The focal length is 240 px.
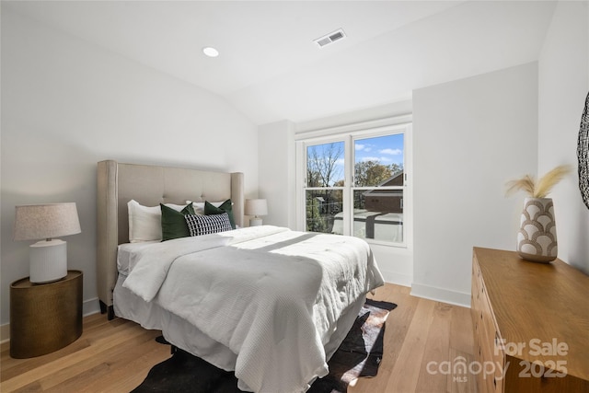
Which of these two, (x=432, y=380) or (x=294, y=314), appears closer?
(x=294, y=314)

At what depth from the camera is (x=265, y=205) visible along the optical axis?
3893 millimetres

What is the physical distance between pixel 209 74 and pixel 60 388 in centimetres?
318

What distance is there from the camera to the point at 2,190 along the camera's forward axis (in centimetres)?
191

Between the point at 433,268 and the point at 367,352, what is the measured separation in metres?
1.46

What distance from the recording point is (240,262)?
5.20 feet

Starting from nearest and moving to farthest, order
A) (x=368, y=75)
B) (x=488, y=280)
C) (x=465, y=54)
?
(x=488, y=280)
(x=465, y=54)
(x=368, y=75)

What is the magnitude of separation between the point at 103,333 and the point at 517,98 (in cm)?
428

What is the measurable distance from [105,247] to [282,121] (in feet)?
9.69

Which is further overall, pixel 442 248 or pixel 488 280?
pixel 442 248

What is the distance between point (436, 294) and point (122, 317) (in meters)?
3.15

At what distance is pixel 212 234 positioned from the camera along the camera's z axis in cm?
246

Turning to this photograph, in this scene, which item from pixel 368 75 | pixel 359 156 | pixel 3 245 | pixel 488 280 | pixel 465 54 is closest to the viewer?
pixel 488 280

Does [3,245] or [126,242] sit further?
[126,242]

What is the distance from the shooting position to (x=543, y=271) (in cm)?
129

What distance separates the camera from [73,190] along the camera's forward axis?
2.28 m

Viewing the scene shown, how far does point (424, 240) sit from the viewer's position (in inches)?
110

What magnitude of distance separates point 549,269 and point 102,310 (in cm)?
349

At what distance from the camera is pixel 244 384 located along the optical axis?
3.97 feet

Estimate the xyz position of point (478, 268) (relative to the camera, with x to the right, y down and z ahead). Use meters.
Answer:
(1.13, 0.44, 1.49)

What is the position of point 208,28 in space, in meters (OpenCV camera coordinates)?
(-0.83, -1.62, 2.34)

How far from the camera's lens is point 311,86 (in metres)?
3.24

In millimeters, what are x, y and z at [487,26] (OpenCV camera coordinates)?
(1657, -1463, 2092)
